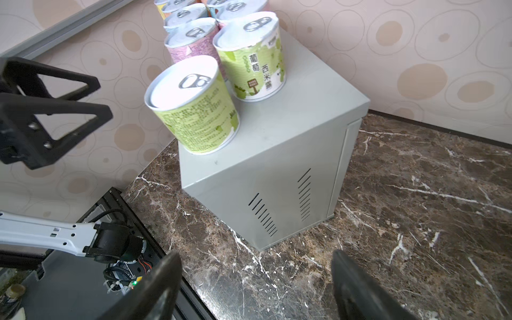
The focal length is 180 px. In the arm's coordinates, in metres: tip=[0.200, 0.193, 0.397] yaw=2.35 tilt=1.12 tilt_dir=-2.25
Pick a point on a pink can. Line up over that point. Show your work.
Pink can: pixel (191, 41)
Where the gripper would land: (295, 290)
Gap right in the image ≈ -0.071 m
Gap up in the image ≈ 0.222 m
Image right, in the arm's axes = (cos(yaw), sin(yaw)) = (cos(2.35), sin(2.35)) = (-0.703, 0.711)
Image up, in the arm's axes = (-sin(yaw), cos(yaw)) = (-0.711, -0.703)
Move = gap right * image right + gap up * image up = -0.071 * (-0.703, 0.711) + 0.222 * (-0.711, -0.703) = (-0.108, -0.207) m
Goal = tip + move = (0.200, 0.193) + (-0.108, -0.207) = (0.092, -0.014) m
Distance to move = sqrt((-0.108)^2 + (-0.207)^2) = 0.233 m
Lined up to begin with (within 0.02 m)? 0.233 >= 0.02, so no
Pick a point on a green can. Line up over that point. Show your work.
Green can: pixel (187, 97)
Where the gripper would land: (295, 290)
Gap right in the image ≈ -0.050 m
Gap up in the image ≈ 0.113 m
Image right, in the arm's axes = (cos(yaw), sin(yaw)) = (cos(2.35), sin(2.35)) = (-0.703, 0.711)
Image up, in the arm's axes = (-sin(yaw), cos(yaw)) = (-0.711, -0.703)
Move = gap right * image right + gap up * image up = -0.050 * (-0.703, 0.711) + 0.113 * (-0.711, -0.703) = (-0.045, -0.115) m
Goal = tip + move = (0.200, 0.193) + (-0.045, -0.115) = (0.155, 0.078) m
Distance to move = sqrt((-0.045)^2 + (-0.115)^2) = 0.123 m
Lined up to begin with (within 0.02 m)? 0.123 >= 0.02, so no
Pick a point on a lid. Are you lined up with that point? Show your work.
Lid: pixel (189, 77)
Where the gripper would land: (295, 290)
Gap right in the image ≈ -0.056 m
Gap up in the image ≈ 0.144 m
Image right, in the arm's axes = (cos(yaw), sin(yaw)) = (cos(2.35), sin(2.35)) = (-0.703, 0.711)
Image up, in the arm's axes = (-sin(yaw), cos(yaw)) = (-0.711, -0.703)
Move = gap right * image right + gap up * image up = -0.056 * (-0.703, 0.711) + 0.144 * (-0.711, -0.703) = (-0.063, -0.141) m
Goal = tip + move = (0.200, 0.193) + (-0.063, -0.141) = (0.137, 0.052) m
Distance to move = sqrt((-0.063)^2 + (-0.141)^2) = 0.154 m
Lined up (within 0.02 m)? 0.154 >= 0.02, so no
